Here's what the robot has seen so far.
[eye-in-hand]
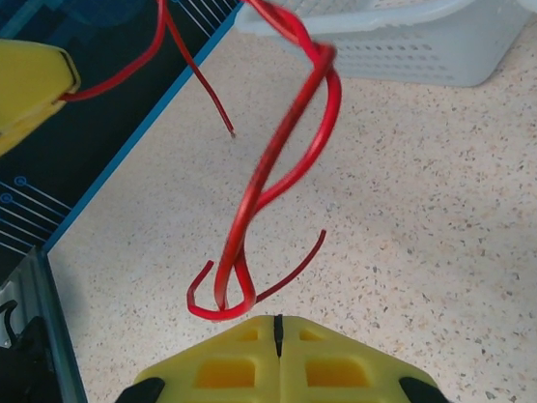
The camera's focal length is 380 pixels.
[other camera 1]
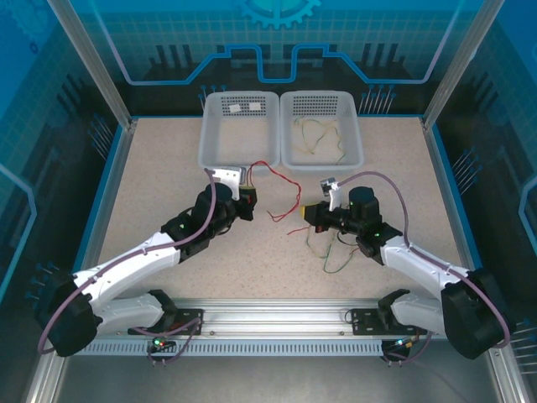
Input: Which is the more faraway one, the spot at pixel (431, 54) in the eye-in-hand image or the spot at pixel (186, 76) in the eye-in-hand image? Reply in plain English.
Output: the spot at pixel (186, 76) in the eye-in-hand image
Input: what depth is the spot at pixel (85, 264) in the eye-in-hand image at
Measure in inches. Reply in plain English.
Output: It's 20.8 inches away.
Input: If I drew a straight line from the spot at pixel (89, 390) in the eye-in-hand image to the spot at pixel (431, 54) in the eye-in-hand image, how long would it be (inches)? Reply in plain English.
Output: Approximately 16.9 inches.
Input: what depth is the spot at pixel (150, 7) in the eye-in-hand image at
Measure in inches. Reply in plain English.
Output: Maybe 26.5 inches.
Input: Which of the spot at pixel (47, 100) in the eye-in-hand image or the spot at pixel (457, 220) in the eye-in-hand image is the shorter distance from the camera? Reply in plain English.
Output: The spot at pixel (47, 100) in the eye-in-hand image is the nearer one.
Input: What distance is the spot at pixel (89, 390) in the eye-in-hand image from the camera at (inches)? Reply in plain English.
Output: Roughly 14.8 inches from the viewpoint.
